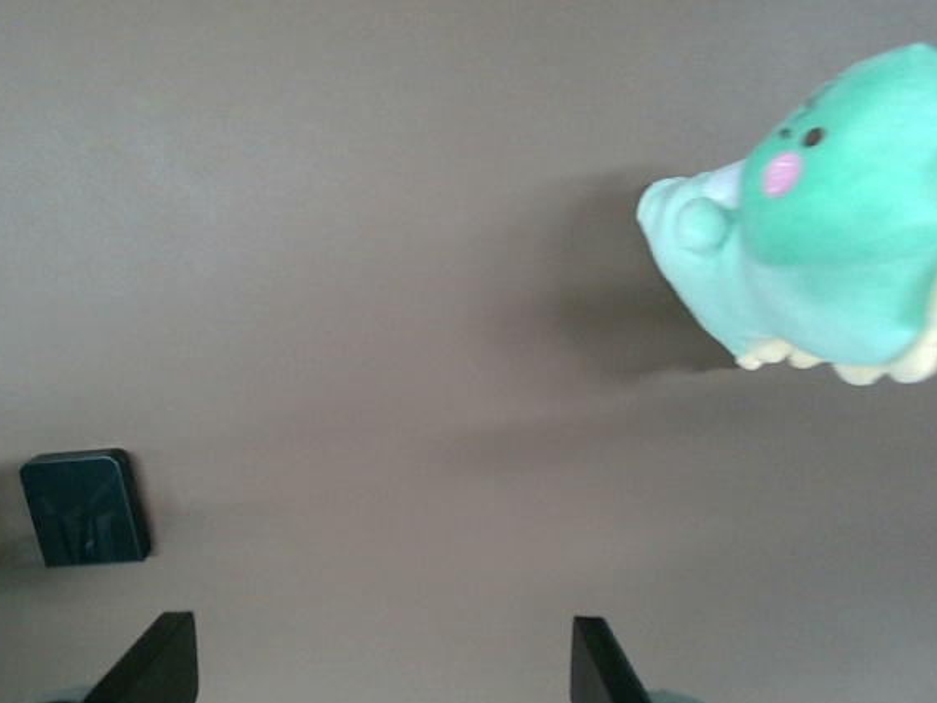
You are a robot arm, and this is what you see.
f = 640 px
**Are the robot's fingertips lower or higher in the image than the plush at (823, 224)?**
lower

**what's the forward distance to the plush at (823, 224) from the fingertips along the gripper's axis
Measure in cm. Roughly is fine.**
10 cm

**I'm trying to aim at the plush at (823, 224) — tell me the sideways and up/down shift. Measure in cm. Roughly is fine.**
17 cm to the right, 12 cm up

